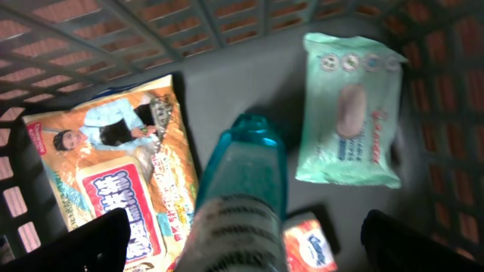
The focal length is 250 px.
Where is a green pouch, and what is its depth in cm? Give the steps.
Location: (353, 82)
Endpoints: (348, 184), (356, 37)
Span in pixels = sqrt((356 - 348)^2 + (184 - 37)^2) = 147 px
Actual span ≈ 11.8 cm
Distance from the camera = focal length * actual span / span in pixels = 250 * 11.8 / 147 = 20.1 cm
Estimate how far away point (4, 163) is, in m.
0.216
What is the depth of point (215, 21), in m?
0.154
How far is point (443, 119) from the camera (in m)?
0.177
